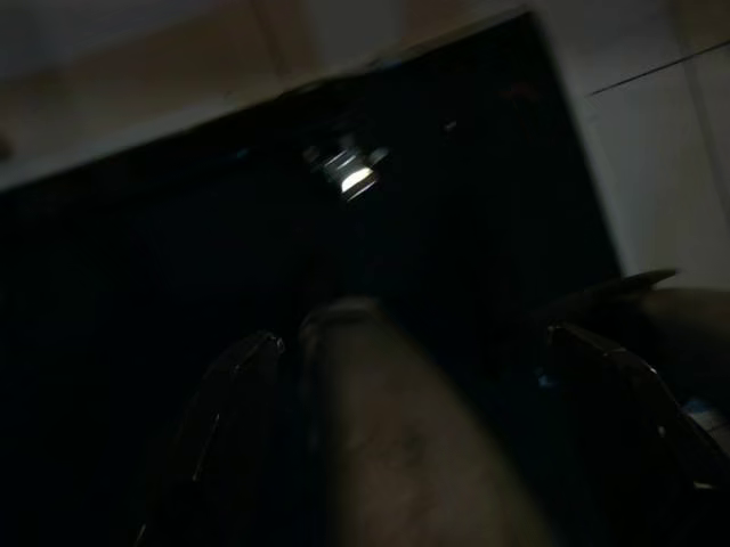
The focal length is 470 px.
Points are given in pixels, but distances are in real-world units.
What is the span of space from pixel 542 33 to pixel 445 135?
203 mm

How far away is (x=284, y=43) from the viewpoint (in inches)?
23.73

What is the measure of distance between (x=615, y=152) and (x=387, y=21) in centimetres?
37.9

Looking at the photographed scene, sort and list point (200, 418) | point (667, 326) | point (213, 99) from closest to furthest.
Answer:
point (200, 418) < point (667, 326) < point (213, 99)

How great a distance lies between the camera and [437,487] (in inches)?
5.40

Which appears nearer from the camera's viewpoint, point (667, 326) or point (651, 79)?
point (667, 326)

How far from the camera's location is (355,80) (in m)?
0.617

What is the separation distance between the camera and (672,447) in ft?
0.230

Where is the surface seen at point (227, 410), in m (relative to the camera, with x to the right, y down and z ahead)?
(-0.024, 0.024, 0.079)

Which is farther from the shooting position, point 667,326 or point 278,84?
point 278,84

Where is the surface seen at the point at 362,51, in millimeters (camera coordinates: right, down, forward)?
(-8, -295, 616)

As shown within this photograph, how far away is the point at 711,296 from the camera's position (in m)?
0.318

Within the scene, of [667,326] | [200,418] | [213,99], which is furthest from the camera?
[213,99]

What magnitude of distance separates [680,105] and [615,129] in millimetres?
119

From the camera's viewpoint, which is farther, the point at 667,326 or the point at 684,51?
the point at 684,51

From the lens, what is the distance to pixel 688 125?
70.2 cm

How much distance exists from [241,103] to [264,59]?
0.212ft

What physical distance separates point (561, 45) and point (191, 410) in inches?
28.98

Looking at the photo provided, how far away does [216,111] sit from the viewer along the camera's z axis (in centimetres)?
59.2

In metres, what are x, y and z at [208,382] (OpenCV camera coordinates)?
(-0.029, 0.020, 0.084)

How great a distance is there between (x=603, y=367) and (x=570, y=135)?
0.673 metres

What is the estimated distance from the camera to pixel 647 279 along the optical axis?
36.7cm

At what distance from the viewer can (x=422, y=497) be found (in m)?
0.134
